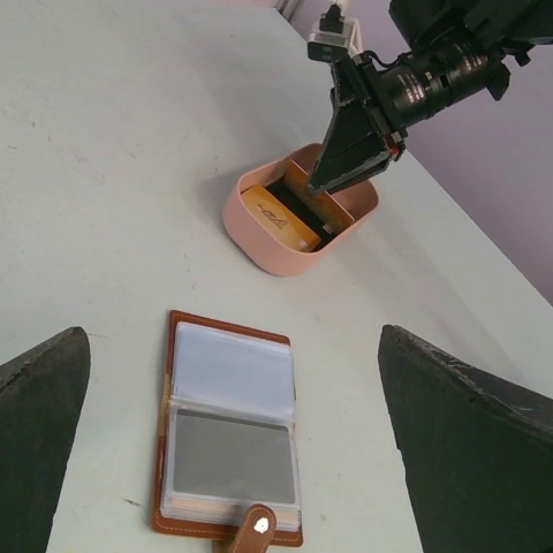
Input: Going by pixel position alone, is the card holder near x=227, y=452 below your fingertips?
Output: Yes.
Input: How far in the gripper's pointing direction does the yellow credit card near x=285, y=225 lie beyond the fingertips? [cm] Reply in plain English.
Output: 26.2 centimeters.
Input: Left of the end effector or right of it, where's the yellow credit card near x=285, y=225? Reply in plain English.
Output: Right for the yellow credit card near x=285, y=225.
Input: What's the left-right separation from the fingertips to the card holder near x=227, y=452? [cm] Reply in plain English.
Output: Roughly 0.6 centimeters to the left.
